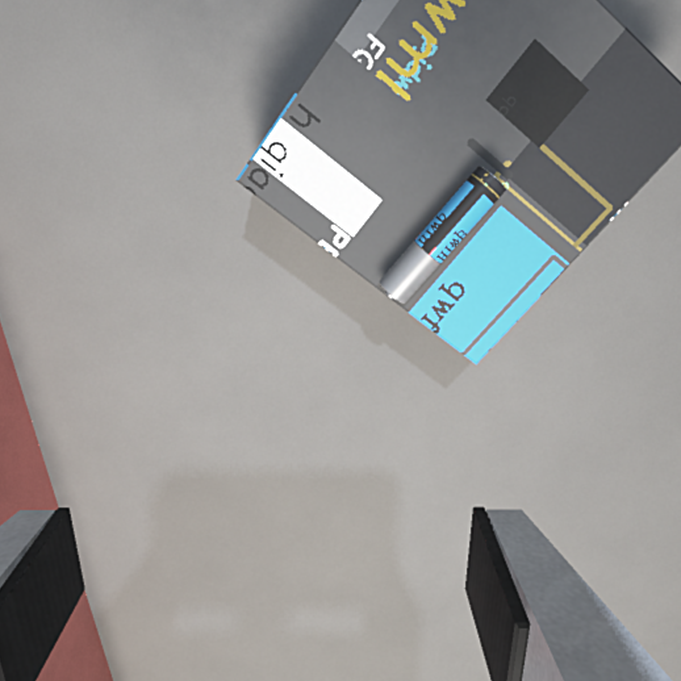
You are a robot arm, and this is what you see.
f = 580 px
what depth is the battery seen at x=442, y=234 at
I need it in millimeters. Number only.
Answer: 167
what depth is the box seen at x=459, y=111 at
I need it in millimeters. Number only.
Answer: 165
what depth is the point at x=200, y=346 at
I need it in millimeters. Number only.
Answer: 244
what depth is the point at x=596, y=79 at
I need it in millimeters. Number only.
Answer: 163
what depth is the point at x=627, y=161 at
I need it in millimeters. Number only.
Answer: 170
